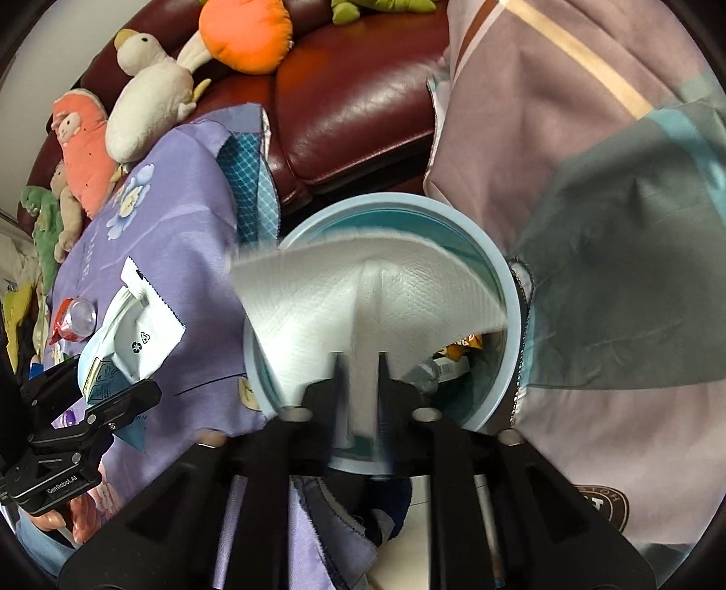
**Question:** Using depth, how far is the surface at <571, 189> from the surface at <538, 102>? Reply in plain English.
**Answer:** Approximately 7.1cm.

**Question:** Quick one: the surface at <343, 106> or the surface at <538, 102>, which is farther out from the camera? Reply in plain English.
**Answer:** That would be the surface at <343, 106>.

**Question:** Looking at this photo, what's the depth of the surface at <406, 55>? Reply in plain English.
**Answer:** Approximately 31.6cm.

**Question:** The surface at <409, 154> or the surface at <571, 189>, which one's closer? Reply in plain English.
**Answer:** The surface at <571, 189> is nearer the lens.

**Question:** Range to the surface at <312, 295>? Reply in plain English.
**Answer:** Roughly 14.2cm from the viewpoint.

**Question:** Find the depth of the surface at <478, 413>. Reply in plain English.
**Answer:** Somewhere near 16.1cm.

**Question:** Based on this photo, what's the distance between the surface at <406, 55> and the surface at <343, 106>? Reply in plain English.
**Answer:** Roughly 14.3cm.

